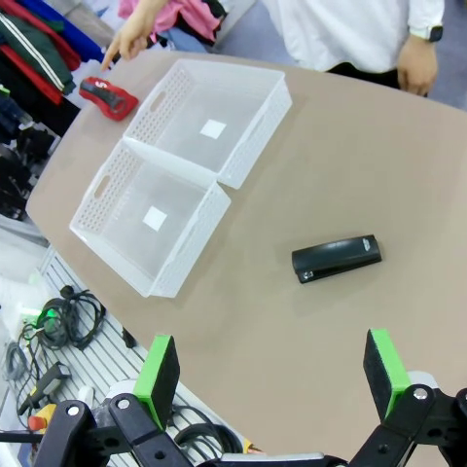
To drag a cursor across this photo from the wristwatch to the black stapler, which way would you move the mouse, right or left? left
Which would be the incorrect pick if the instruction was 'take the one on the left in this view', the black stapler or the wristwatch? the wristwatch
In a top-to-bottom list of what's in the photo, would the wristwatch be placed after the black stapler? no
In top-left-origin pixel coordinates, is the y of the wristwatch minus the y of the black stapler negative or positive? negative
